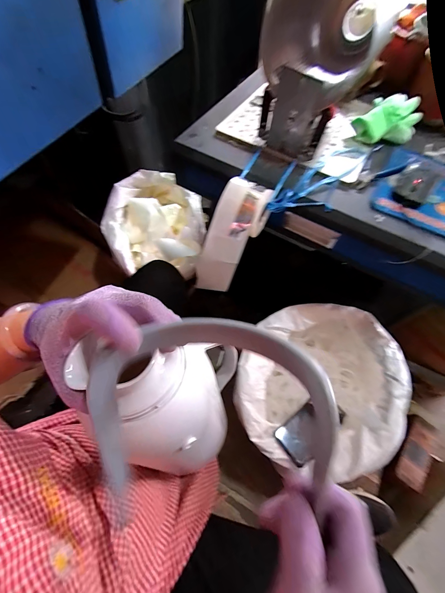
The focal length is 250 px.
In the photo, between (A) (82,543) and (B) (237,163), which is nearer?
(A) (82,543)

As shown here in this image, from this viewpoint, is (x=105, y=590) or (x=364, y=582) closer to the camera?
(x=364, y=582)

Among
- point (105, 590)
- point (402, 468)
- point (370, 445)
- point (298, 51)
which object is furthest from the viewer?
point (402, 468)

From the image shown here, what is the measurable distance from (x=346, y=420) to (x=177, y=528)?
0.401m

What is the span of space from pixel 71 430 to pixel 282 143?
0.606 m

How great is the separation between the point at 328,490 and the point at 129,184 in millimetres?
888

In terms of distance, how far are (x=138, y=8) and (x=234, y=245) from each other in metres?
0.472

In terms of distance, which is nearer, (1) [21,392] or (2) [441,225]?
(2) [441,225]

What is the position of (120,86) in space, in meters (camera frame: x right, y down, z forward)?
(-0.206, -0.427, 0.515)

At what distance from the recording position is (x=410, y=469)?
81.3cm

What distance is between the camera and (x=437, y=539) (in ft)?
2.248

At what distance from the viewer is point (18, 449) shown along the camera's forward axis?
243 mm

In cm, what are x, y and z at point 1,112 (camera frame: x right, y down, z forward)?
(-32.0, -26.6, 36.7)

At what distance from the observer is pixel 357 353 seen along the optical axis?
674 mm

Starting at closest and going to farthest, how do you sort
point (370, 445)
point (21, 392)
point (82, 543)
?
point (82, 543) → point (370, 445) → point (21, 392)

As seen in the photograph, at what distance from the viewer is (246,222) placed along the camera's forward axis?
0.446 meters

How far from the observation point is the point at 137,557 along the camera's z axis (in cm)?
32.3

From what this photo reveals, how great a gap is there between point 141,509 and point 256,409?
0.919 feet

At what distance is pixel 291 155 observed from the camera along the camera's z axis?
48.7 centimetres

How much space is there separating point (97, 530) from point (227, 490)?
58.0 cm

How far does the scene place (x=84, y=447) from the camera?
37.3 centimetres

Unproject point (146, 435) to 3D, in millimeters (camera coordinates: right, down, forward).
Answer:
(-73, 133, 243)

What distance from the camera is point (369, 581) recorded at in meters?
0.154
